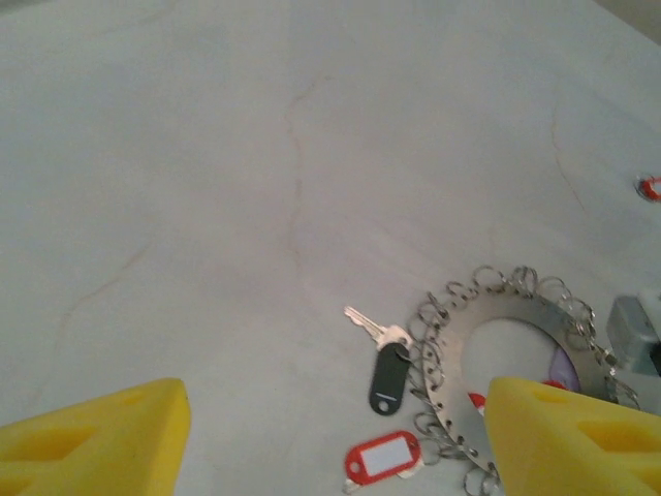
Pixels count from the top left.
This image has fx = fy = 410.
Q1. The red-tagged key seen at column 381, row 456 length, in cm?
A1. About 5.0 cm

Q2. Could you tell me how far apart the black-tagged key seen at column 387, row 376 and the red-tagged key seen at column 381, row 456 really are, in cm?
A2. About 4.8 cm

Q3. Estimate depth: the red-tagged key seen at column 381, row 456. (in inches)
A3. About 9.9 in

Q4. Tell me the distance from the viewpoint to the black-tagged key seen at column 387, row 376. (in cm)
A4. About 27.2 cm

